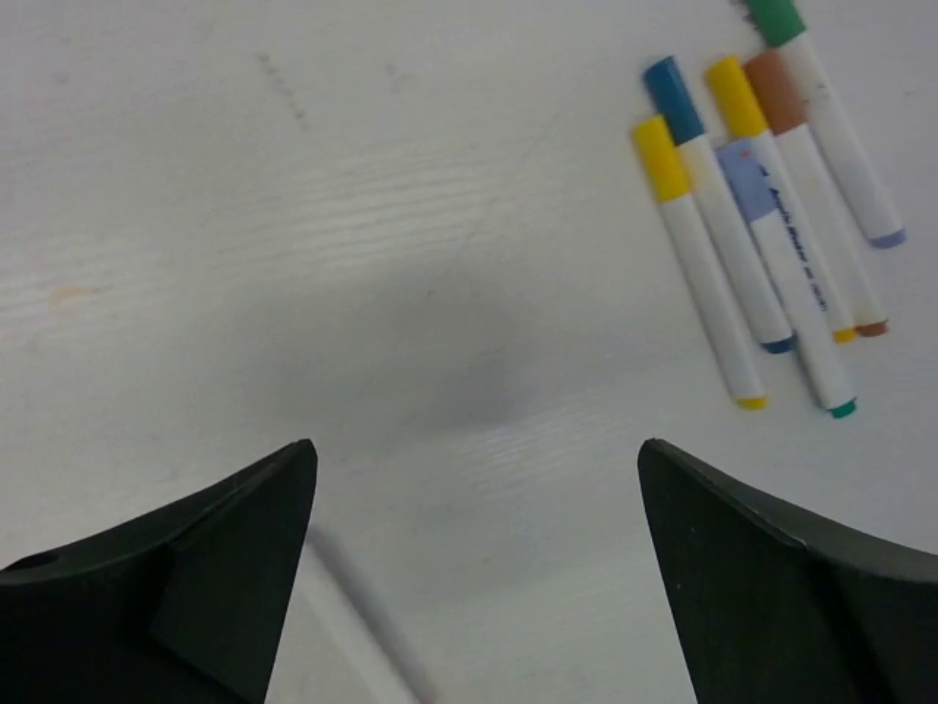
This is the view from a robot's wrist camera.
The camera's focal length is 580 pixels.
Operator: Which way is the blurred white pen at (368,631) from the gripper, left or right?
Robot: left
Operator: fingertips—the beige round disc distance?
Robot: I can't find the beige round disc in this picture.
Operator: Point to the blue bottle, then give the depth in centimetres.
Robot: I'd need a view that shows the blue bottle, and this one doesn't.
